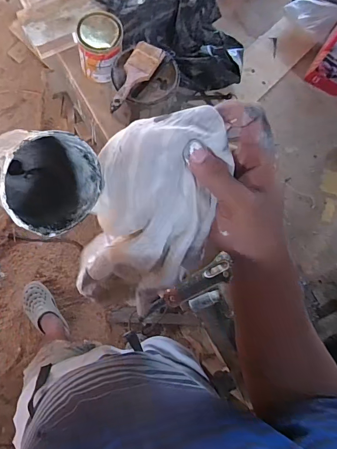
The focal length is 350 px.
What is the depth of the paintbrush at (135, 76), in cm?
76.6
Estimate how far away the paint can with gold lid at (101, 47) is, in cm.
84.7
